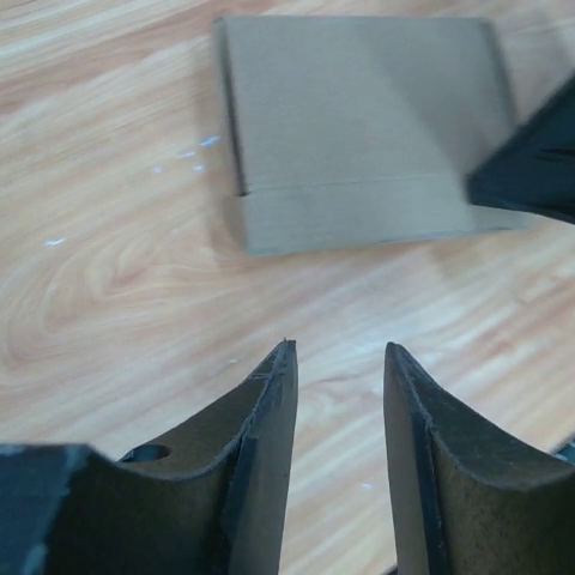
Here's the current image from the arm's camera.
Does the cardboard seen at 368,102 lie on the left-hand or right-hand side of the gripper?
Right
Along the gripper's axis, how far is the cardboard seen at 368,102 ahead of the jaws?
About 0.12 m
